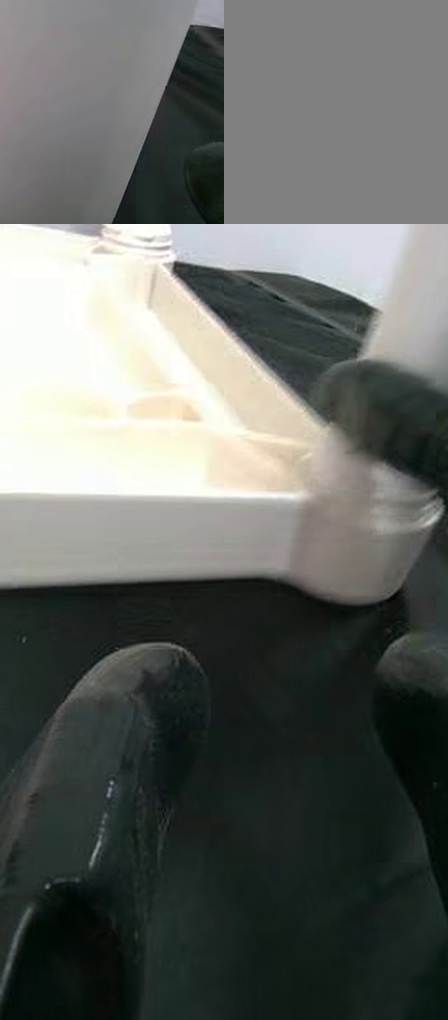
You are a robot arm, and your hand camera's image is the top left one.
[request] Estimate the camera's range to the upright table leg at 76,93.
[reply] 2.4 in
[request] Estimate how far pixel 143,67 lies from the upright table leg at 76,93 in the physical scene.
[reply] 0.5 in
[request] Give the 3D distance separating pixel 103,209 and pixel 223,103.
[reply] 11.2 in
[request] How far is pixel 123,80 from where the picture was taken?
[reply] 2.5 in
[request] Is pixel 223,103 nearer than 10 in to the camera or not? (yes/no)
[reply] no
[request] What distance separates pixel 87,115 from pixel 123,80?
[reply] 0.3 in
